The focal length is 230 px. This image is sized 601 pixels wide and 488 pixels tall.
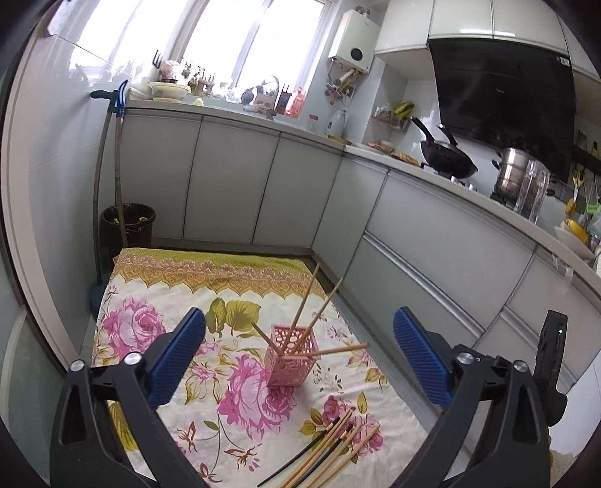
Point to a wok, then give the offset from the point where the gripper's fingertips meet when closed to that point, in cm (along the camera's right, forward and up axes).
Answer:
(447,158), offset (68.6, 73.6, 44.1)

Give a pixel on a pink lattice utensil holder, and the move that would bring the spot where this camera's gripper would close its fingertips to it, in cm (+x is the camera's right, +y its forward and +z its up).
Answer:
[291, 359], offset (-1.4, 20.1, -14.3)

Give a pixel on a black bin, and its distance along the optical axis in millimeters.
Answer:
[130,228], 705 millimeters

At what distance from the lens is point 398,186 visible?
3.036 feet

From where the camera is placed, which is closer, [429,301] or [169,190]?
[429,301]

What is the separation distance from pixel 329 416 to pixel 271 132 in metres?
1.15

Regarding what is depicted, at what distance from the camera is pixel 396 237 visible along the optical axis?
3.063 ft

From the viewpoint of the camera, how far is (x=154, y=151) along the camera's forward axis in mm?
858

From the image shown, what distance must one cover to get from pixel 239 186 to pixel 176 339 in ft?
3.73

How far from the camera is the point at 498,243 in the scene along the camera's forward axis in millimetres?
533

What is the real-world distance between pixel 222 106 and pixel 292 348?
1.57 meters

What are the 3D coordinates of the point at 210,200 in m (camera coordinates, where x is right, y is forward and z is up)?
(-0.461, 1.107, 0.229)

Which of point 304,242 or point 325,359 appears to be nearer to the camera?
point 325,359

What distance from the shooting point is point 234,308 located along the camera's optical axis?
20.62 inches

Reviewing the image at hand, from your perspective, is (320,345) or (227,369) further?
(320,345)

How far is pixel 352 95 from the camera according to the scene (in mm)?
1590

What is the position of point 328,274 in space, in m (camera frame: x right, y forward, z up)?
(0.171, 1.403, -0.181)

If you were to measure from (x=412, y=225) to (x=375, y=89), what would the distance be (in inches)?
47.69

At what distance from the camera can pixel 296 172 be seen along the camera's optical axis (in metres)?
1.23

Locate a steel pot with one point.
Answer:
[513, 175]

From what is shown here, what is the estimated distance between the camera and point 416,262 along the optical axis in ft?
2.73

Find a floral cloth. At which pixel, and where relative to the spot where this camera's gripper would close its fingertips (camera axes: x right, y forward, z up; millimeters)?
(158, 297), offset (-327, 322, -85)
